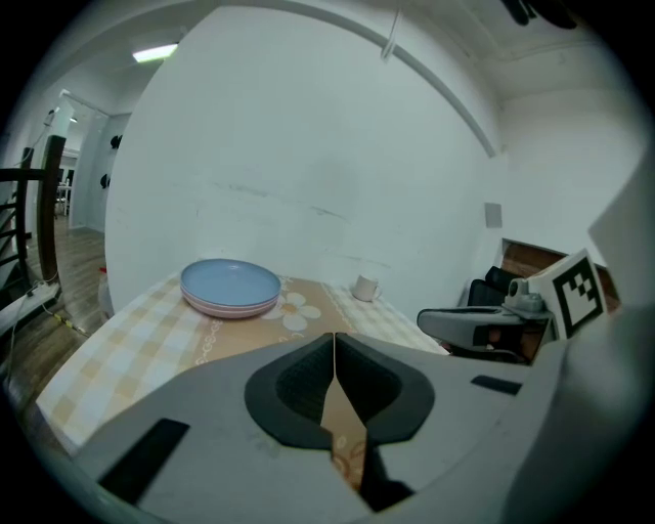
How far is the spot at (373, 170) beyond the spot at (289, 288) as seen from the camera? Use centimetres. 8.5
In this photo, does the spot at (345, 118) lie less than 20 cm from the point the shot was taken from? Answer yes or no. No.
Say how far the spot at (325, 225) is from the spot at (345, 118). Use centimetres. 46.1
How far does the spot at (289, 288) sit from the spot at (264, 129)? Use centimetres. 58.0
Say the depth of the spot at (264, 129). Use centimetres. 43.2
